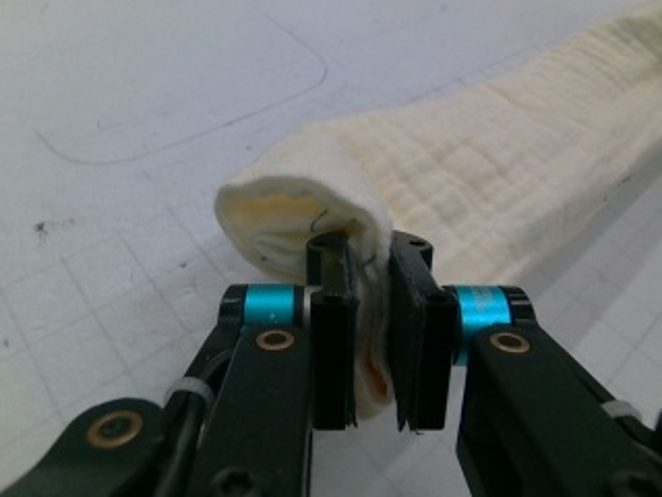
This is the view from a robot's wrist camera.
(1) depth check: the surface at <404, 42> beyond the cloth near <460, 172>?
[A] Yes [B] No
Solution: A
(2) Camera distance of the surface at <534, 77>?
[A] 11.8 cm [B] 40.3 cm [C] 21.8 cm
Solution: C
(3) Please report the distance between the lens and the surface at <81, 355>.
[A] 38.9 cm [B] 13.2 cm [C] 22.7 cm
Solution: B
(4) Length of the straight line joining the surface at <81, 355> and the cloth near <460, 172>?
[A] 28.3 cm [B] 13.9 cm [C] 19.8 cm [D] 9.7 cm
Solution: B
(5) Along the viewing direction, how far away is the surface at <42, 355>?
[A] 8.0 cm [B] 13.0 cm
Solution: B
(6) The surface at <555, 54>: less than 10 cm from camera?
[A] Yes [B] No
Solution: B
